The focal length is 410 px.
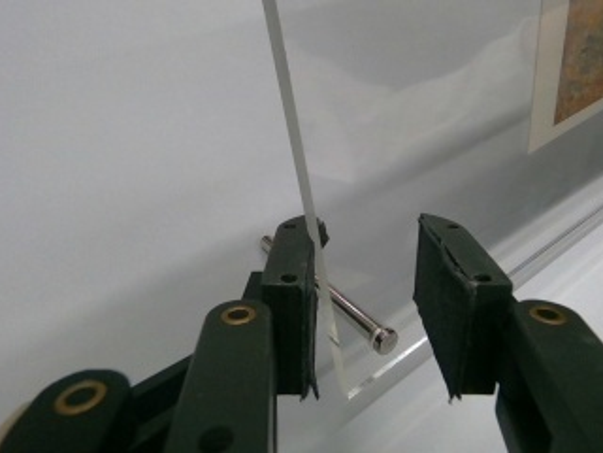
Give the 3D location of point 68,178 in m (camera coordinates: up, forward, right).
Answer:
(0.020, 0.177, -0.097)

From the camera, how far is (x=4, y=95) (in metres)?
0.20

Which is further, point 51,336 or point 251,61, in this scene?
point 251,61

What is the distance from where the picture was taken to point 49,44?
22.7 cm

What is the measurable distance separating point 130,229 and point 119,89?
88mm

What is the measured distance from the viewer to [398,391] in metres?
0.13

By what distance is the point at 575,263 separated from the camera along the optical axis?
17.8cm

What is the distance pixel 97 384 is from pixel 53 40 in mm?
233

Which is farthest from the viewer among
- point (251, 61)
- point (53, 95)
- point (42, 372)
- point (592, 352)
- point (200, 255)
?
point (251, 61)

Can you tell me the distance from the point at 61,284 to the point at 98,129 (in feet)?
0.26

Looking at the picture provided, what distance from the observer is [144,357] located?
137mm

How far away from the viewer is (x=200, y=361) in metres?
0.06

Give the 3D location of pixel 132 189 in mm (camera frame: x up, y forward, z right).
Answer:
(15, 176, -71)

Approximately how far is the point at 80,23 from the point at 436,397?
0.874 ft

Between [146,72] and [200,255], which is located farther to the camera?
[146,72]

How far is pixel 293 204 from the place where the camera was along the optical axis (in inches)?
7.05

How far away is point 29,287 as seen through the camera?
0.486 feet
